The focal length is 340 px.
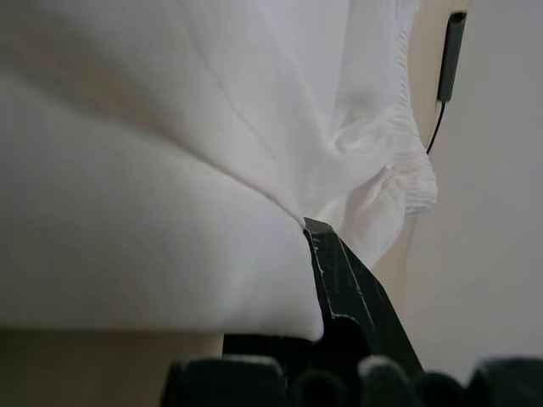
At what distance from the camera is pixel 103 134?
95mm

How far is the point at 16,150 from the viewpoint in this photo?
8.6 cm

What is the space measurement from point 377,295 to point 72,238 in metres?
0.07

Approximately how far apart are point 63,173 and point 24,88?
0.02 meters

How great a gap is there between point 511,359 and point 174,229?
0.276 feet

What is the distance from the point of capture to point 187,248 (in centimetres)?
9.7

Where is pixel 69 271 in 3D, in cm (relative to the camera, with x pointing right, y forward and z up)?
(-4.9, 8.3, -1.7)

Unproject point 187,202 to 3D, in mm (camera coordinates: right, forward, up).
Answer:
(-24, 102, 0)

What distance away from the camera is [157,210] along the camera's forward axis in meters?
0.10

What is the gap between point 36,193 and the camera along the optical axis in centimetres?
8.6

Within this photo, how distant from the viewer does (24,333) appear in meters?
0.09

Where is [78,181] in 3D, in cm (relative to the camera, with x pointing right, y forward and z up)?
(-5.2, 9.1, 0.6)

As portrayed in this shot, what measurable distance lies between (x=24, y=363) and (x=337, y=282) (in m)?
0.10

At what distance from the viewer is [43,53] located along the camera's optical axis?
8.6 cm

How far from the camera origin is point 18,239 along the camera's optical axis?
8.1 cm

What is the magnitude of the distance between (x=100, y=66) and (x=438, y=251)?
625 mm

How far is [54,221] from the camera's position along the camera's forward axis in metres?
0.08
